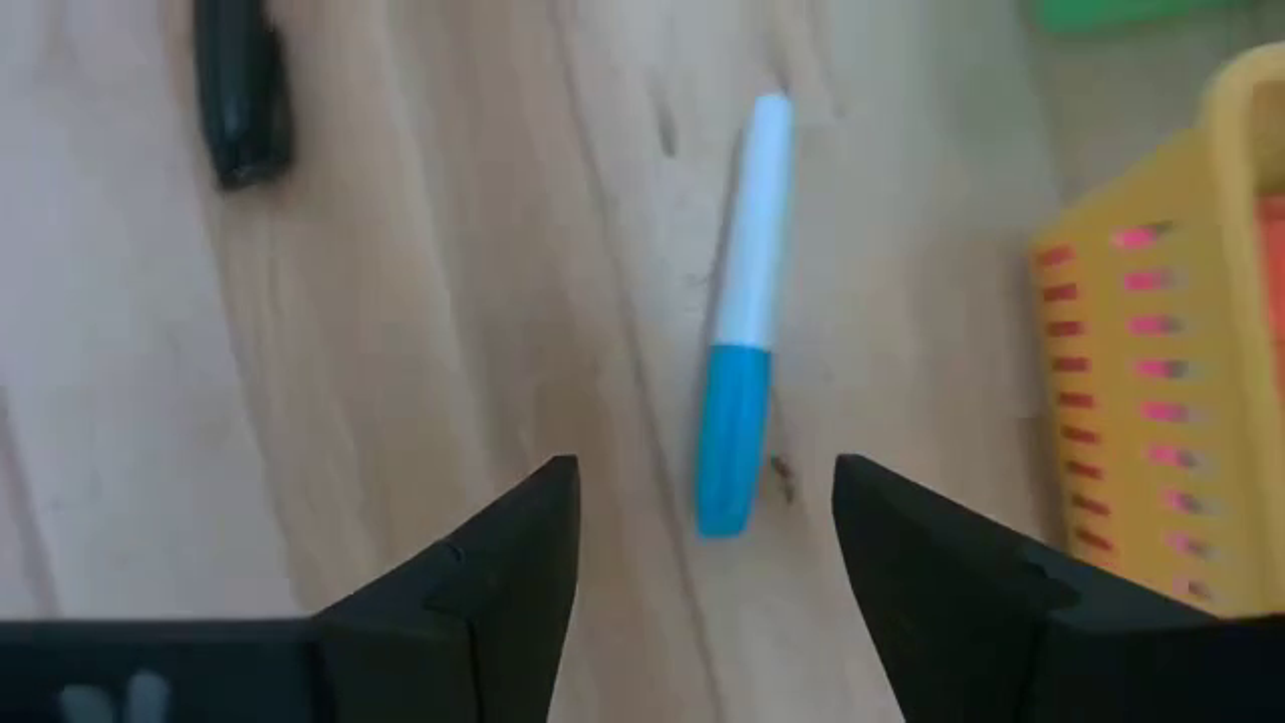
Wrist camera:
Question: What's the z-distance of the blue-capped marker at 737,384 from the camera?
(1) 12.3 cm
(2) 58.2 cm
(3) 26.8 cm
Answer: (1)

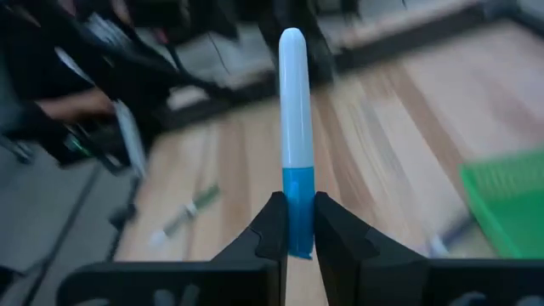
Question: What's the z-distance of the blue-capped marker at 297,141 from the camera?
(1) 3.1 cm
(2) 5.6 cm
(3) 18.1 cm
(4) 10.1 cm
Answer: (4)

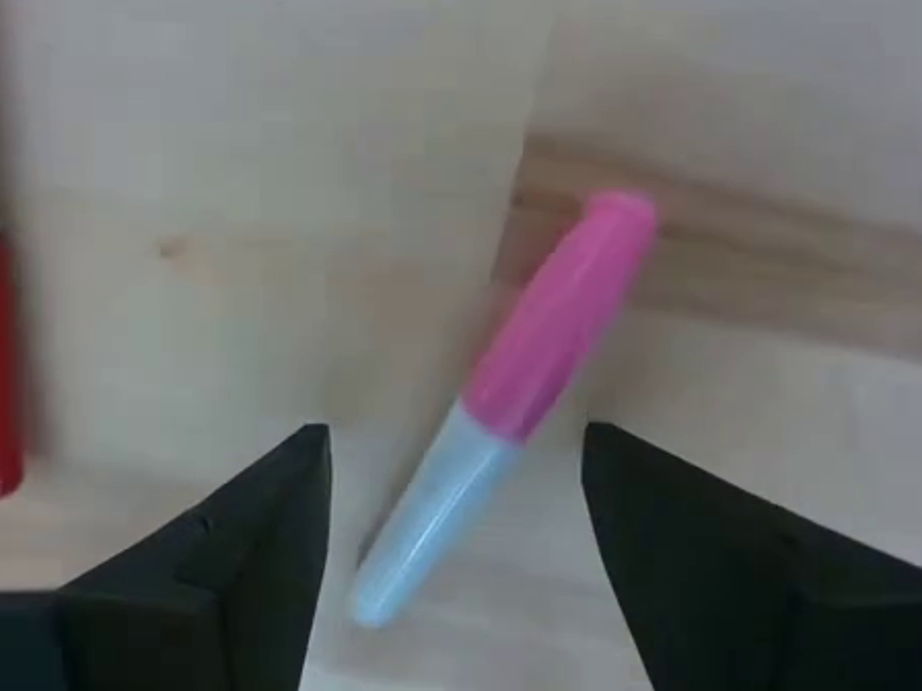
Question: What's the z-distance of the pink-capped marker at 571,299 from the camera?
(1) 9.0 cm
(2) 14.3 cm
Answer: (1)

